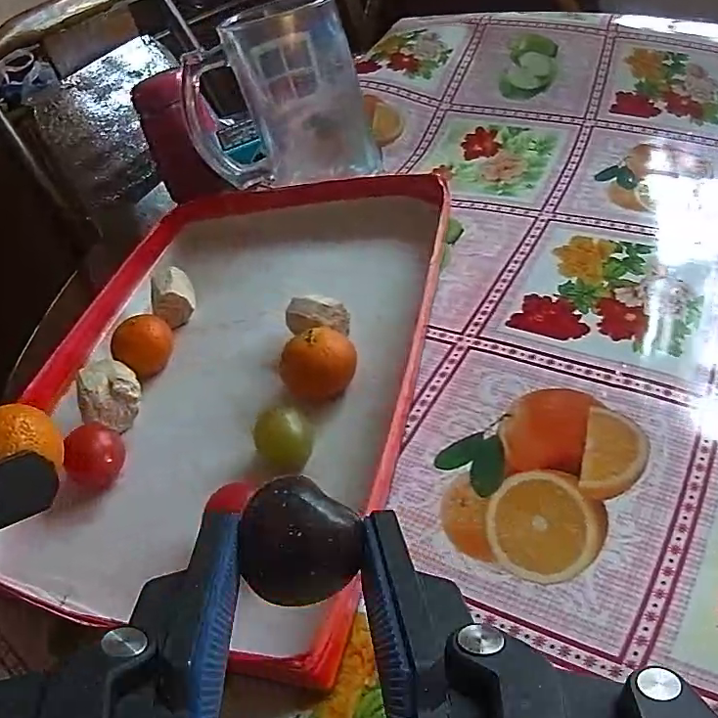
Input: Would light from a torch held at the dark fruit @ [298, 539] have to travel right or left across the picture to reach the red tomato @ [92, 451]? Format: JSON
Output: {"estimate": "left"}
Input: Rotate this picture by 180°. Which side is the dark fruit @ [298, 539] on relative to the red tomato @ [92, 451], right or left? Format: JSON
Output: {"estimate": "left"}
